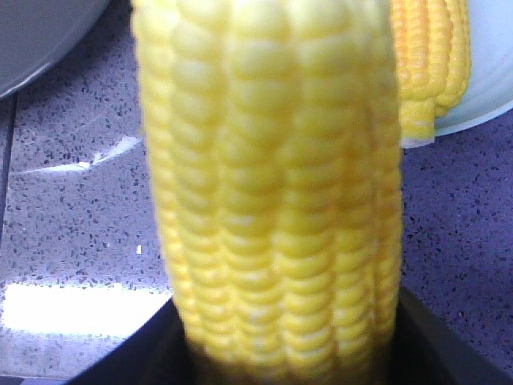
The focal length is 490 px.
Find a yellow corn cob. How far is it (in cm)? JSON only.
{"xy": [268, 70], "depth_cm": 6.5}
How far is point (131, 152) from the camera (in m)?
0.25
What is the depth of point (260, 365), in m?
0.09
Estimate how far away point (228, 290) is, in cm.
8.3
